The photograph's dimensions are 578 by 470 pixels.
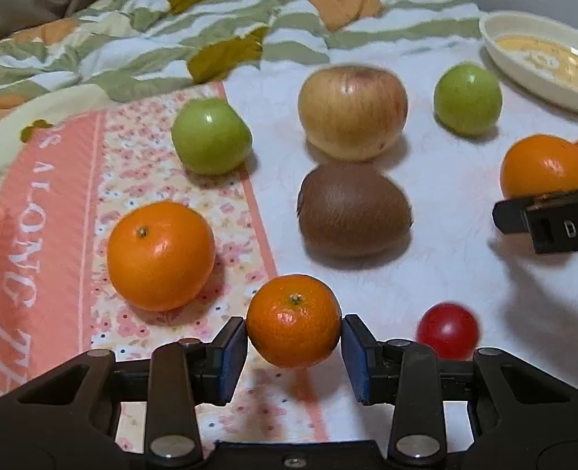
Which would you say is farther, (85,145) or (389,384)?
(85,145)

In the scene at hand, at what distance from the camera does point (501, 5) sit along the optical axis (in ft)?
3.247

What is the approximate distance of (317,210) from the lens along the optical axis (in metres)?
0.213

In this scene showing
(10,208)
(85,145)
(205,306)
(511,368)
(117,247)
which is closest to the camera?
(511,368)

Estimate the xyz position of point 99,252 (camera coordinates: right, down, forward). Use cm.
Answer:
(-12.0, 1.1, 24.5)

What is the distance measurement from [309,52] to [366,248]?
22.86 inches

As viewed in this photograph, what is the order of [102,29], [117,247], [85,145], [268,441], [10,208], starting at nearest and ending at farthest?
[268,441] < [117,247] < [10,208] < [85,145] < [102,29]

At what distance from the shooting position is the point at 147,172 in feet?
0.949

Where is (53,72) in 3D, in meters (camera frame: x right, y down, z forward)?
(-0.520, -0.355, 0.764)

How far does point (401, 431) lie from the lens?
68 mm

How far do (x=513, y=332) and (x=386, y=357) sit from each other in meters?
0.126

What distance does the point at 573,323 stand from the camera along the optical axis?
0.634 feet

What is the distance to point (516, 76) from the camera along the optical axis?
1.089 feet

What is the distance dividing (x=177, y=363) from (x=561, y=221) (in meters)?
0.143

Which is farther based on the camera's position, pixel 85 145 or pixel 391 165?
pixel 85 145

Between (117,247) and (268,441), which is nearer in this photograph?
(268,441)

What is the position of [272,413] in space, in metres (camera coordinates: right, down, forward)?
(-0.008, 0.082, 0.180)

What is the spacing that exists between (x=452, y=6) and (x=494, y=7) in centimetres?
26.8

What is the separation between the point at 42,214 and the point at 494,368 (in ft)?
0.946

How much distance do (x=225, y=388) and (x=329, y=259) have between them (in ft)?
0.441

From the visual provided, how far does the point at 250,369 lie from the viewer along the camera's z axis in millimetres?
194

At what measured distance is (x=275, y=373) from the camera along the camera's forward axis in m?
0.192

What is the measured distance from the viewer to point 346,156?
265mm
